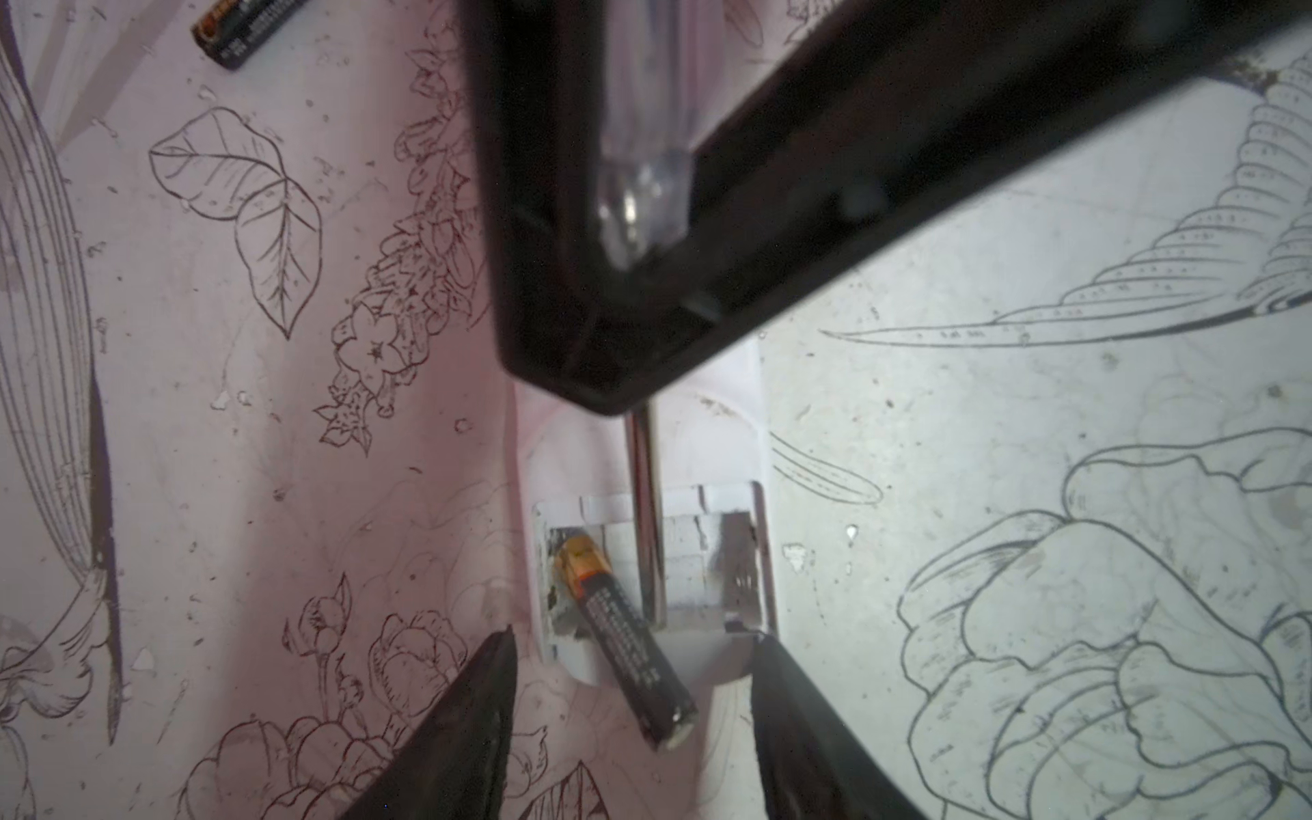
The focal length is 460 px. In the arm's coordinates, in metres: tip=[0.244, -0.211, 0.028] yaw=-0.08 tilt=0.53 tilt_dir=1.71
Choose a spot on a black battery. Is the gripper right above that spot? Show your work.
Black battery: pixel (624, 639)
Spot straight below the gripper: (626, 667)
Gap right in the image: about 0.000 m
Gap up in the image: about 0.008 m
Image right, in the arm's axes = (cos(yaw), sin(yaw)) = (cos(-0.08), sin(-0.08)) = (0.997, -0.080)
Image up, in the arm's axes = (-sin(yaw), cos(yaw)) = (0.080, 0.997)
Move = gap right * image right + gap up * image up = 0.000 * (0.997, -0.080) + 0.008 * (0.080, 0.997) = (0.001, 0.008) m
New position = tip + move = (0.244, -0.211) + (0.001, 0.008) = (0.245, -0.203) m
Length of the move = sqrt(0.001^2 + 0.008^2) = 0.008 m
Lined up (within 0.02 m)? 0.008 < 0.02, so yes
